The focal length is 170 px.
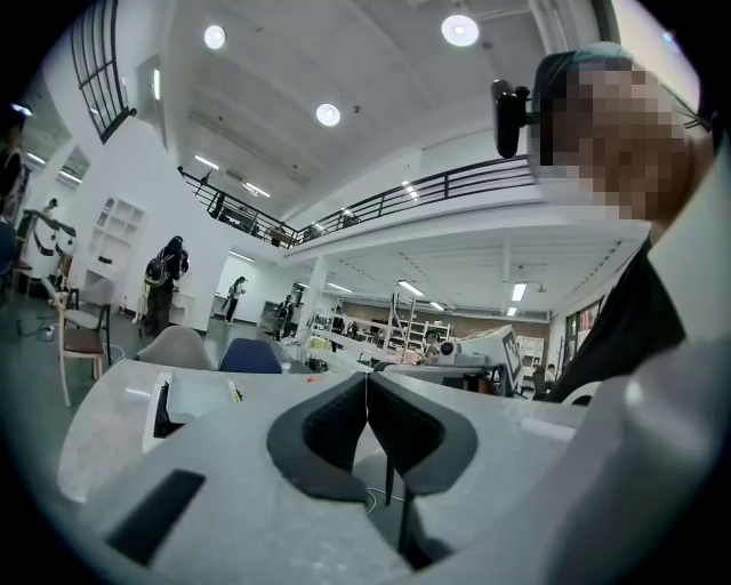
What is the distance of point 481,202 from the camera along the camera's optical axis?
1452 millimetres

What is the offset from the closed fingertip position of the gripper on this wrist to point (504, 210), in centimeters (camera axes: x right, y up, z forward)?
(136.3, 84.0, 124.3)

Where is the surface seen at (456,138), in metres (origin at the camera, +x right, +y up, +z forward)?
(1.615, 2.708, 2.282)

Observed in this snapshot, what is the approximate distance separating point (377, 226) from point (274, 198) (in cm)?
625.7

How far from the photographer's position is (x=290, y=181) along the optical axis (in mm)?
5281

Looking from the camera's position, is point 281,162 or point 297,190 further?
point 297,190

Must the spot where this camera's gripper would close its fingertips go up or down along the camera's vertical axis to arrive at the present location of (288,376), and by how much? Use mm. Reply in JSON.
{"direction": "down", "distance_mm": 371}

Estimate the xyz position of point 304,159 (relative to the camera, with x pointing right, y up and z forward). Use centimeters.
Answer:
(-187.0, 398.4, 435.6)

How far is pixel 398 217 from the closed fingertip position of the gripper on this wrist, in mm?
2347

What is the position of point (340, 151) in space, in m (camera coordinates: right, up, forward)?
(-0.685, 3.817, 3.974)

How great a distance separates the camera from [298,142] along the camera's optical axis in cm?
377.1

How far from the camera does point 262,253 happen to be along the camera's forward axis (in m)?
4.228

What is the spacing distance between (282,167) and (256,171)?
1.187m

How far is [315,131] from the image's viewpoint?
3.442m

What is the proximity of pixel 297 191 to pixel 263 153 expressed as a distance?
1859 mm

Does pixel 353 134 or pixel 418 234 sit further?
pixel 353 134

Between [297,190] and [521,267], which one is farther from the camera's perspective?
[297,190]

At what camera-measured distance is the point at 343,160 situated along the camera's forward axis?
163.79 inches

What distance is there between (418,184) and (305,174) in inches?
173.00

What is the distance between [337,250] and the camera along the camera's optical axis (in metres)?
3.059

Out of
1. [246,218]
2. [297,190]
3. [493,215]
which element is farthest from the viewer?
[297,190]

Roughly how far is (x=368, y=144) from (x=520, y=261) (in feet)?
13.671

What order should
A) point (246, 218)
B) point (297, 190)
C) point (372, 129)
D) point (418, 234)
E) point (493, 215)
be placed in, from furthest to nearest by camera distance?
point (297, 190) > point (246, 218) > point (372, 129) > point (418, 234) > point (493, 215)

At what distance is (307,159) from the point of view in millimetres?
4351

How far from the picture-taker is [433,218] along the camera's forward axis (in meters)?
1.901

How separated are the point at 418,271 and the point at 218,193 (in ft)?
17.478

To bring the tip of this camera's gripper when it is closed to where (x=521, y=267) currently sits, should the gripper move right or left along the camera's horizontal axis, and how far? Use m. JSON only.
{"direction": "right", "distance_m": 2.408}
